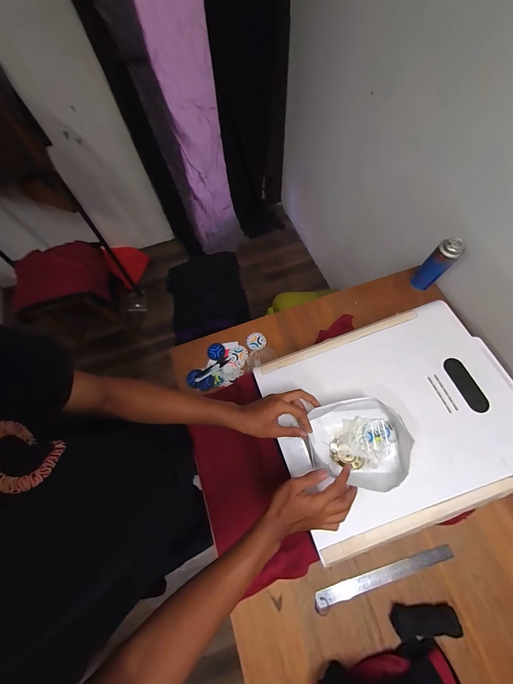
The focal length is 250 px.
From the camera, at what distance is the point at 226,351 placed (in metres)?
0.792

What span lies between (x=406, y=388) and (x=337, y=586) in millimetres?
475

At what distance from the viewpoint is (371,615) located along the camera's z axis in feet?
1.807

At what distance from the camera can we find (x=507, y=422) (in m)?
0.516

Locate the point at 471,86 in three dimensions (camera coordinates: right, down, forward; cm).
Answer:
(96.1, -114.1, 113.4)

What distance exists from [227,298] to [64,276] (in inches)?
38.65

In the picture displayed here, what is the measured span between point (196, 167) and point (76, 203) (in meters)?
0.764

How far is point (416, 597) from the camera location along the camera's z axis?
1.824ft

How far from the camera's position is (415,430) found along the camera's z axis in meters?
0.531

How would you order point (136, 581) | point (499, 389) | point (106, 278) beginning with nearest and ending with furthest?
point (136, 581) < point (499, 389) < point (106, 278)

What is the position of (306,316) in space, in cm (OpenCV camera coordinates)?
(16.0, -8.1, 81.2)

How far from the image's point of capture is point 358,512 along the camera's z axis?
19.32 inches

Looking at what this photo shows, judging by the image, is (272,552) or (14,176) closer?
(272,552)

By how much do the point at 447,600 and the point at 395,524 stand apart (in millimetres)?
278

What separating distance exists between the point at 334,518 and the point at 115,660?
340mm

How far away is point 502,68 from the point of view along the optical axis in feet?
3.509

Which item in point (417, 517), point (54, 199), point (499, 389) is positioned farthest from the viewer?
point (54, 199)

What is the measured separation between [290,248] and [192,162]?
88.3 cm

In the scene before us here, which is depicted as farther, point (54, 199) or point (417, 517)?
point (54, 199)

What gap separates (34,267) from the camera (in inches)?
54.47

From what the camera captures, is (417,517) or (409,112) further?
(409,112)

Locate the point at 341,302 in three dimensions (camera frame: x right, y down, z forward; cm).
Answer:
(27.7, -13.0, 83.0)

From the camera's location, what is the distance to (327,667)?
1.734ft
